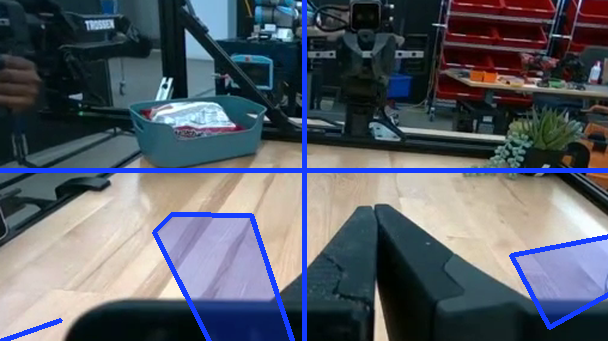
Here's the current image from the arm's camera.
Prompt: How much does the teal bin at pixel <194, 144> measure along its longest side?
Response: Roughly 190 mm at its longest.

